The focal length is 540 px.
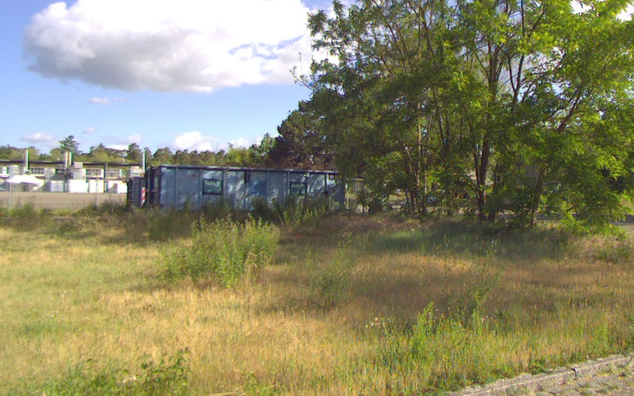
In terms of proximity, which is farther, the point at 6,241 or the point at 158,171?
the point at 158,171

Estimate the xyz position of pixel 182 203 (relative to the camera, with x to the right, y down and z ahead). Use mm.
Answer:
(-3797, 131, 16146)

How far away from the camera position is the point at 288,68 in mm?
20235

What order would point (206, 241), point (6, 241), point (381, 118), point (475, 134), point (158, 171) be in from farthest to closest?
1. point (158, 171)
2. point (475, 134)
3. point (381, 118)
4. point (6, 241)
5. point (206, 241)

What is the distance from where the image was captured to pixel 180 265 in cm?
782

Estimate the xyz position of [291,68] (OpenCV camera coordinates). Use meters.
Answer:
(-0.91, -4.67, 20.42)

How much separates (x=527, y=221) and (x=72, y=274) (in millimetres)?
9188

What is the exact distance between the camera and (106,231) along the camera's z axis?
46.6 feet

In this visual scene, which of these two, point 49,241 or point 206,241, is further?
point 49,241

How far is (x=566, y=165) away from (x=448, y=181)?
11.5 feet

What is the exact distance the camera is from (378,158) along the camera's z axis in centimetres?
1797

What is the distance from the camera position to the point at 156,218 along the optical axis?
1338 centimetres

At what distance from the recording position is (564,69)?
1185 cm

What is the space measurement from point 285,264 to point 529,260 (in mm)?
4435

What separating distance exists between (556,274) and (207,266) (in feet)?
17.8

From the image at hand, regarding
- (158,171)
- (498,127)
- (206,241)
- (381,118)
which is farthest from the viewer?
(158,171)

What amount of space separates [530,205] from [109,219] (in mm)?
10835

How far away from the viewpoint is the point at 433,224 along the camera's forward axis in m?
13.2

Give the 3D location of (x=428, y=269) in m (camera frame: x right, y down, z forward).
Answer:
(1.88, 1.17, 9.02)

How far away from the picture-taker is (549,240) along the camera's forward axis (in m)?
11.3

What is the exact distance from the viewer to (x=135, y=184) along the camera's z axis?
2408 centimetres

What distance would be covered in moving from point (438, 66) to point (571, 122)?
364 centimetres

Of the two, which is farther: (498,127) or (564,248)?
(498,127)
